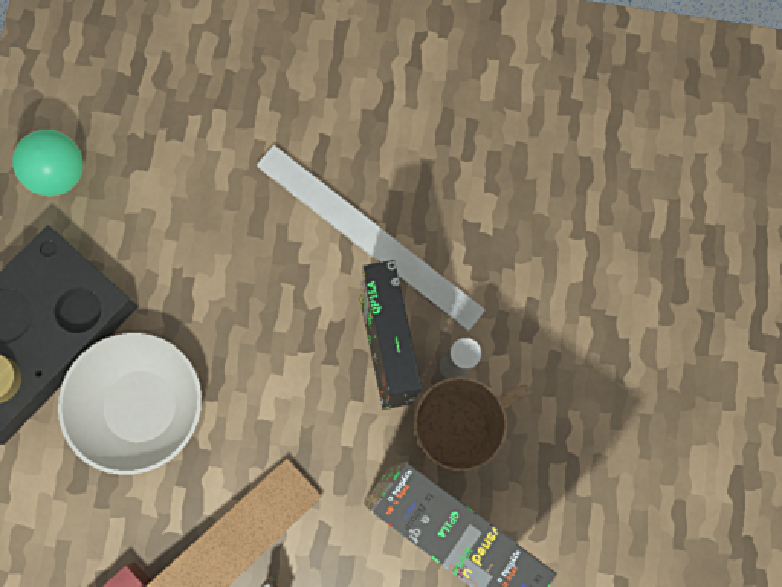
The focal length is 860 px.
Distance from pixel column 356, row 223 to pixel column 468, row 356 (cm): 17.2
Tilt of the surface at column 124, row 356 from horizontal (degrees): 51
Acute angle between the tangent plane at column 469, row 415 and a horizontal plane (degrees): 1
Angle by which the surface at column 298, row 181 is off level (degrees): 0
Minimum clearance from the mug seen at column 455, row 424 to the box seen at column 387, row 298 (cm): 0.4
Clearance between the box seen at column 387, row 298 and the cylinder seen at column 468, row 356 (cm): 3.2
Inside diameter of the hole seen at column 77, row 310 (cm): 3.9
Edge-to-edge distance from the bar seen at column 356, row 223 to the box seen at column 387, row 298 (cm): 2.0
